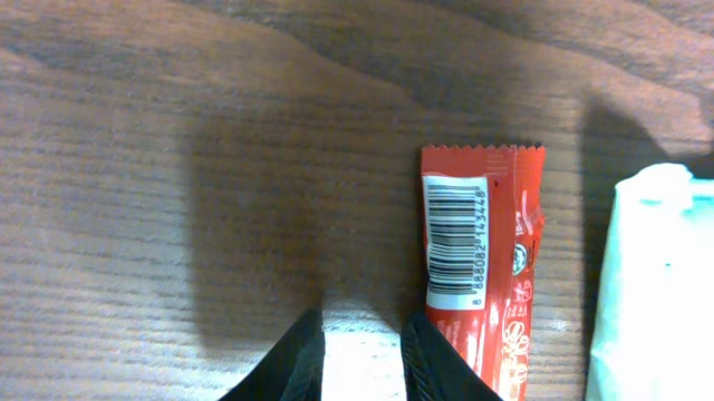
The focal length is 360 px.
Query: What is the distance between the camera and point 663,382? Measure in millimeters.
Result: 82 millimeters.
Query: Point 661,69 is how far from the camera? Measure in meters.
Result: 0.093 meters.
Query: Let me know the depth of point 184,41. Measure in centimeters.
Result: 8.0 centimeters.
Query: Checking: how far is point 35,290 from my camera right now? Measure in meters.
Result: 0.086 meters.
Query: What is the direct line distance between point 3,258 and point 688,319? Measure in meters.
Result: 0.156 meters.
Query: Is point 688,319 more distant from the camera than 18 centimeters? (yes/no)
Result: No.
